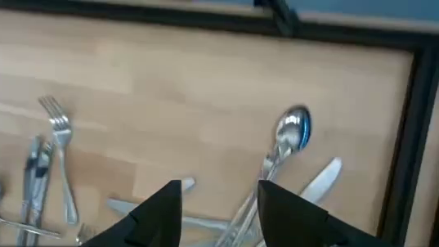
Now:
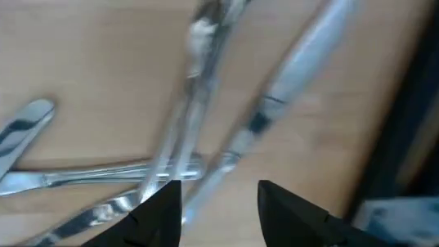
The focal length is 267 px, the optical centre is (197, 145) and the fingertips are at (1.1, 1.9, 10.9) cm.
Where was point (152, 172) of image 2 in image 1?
[228, 227]
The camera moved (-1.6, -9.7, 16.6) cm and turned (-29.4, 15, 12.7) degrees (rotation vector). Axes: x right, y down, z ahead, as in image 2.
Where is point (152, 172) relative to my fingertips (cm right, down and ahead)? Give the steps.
Match in image 1: (228, 227)
Lens distortion: small
Without the rotation = (228, 227) rotated by (29.4, -15, -12.7) degrees = (158, 86)
Shift in y = 86 − 172 = -86 px
Pixels from centre = 86 − 145 = -59 px
Depth = (focal length × move down − pixels from centre × move ahead) ÷ shift = (267 × (-9.7) − (-59) × 16.6) ÷ (-86) = (-2589.9 − (-979.4)) ÷ (-86) = -1610.5 ÷ (-86) = 18.7 cm
Right of the camera = (x − centre x) × depth ÷ focal length = (152 − 197) × 18.7 ÷ 267 = -3.2 cm
Down from the camera = (y − centre y) × depth ÷ focal length = (172 − 145) × 18.7 ÷ 267 = 1.9 cm
Offset = (right, down, depth) − fingertips = (-3.2, 1.9, 18.7) − (1.1, 1.9, 10.9) = (-4.3, 0.0, 7.8) cm
Between the fingers? no
